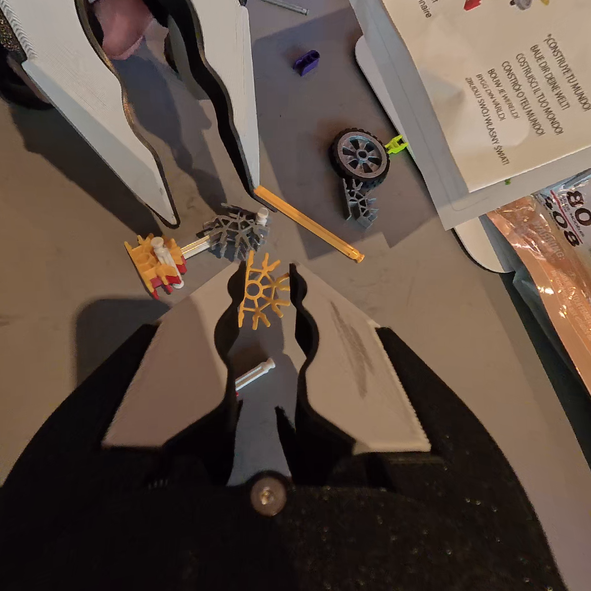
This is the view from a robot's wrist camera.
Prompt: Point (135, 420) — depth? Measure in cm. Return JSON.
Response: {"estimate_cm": 6.4}

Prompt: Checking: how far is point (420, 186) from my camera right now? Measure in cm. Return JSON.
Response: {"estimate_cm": 24.2}

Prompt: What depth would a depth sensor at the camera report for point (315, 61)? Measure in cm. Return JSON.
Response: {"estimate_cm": 23.9}

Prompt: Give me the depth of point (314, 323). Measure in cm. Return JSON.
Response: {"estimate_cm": 9.8}

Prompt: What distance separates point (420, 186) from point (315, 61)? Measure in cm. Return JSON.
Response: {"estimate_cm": 12.4}

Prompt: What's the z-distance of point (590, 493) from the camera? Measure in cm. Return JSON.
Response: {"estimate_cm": 20.9}

